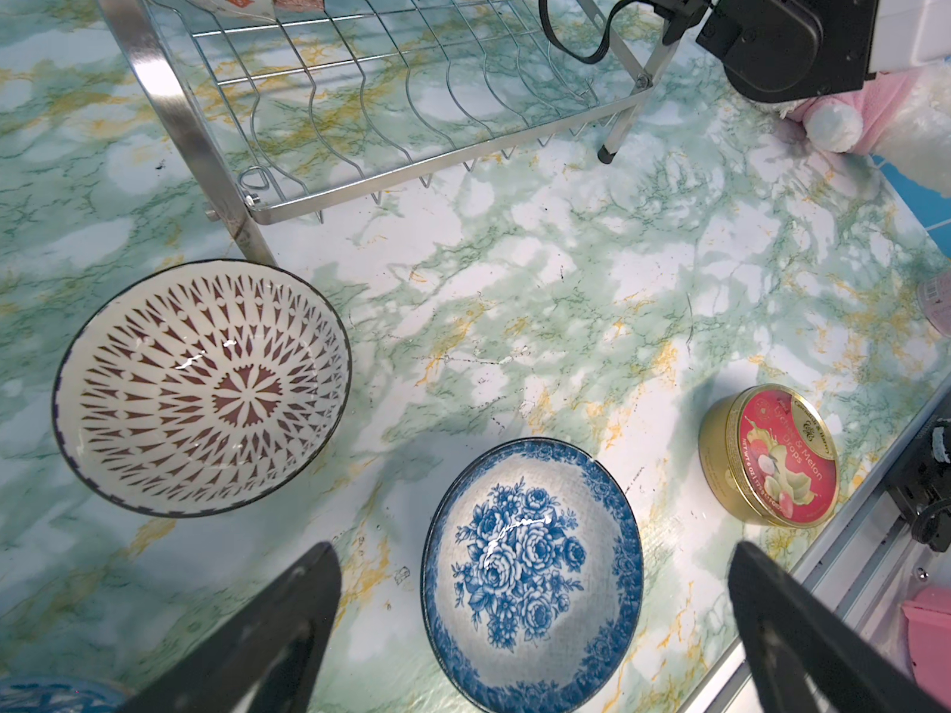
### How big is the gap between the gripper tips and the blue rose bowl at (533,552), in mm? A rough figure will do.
173 millimeters

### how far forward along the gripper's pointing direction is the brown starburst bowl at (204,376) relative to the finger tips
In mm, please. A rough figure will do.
127 millimeters

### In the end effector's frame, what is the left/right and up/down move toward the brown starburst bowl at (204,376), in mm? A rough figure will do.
left by 179 millimeters / down by 31 millimeters

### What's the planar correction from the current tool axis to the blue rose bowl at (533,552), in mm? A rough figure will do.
right by 5 millimeters / down by 138 millimeters

